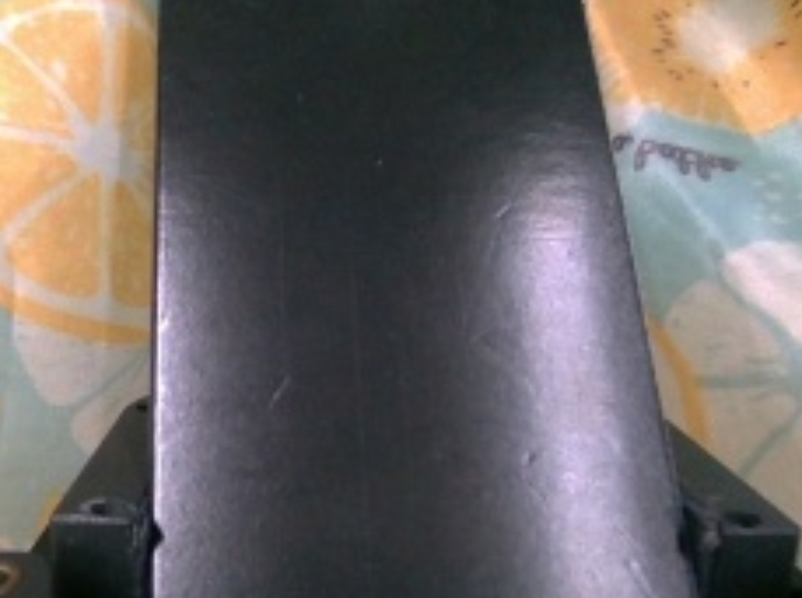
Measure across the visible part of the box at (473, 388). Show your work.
Physical size ≈ 5.2 cm
Edge pixels: (155, 388), (653, 388)
Size in the image = 653 - 155 = 498 px
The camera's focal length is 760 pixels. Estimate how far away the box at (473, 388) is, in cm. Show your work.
Distance from the camera = focal length · physical size / size in the image = 760 · 5.2 / 498 = 7.9 cm
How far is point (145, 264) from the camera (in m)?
0.135
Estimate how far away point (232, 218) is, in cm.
8.5
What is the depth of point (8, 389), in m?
0.130
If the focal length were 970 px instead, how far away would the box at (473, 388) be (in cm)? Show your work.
Distance from the camera = focal length · physical size / size in the image = 970 · 5.2 / 498 = 10.1 cm
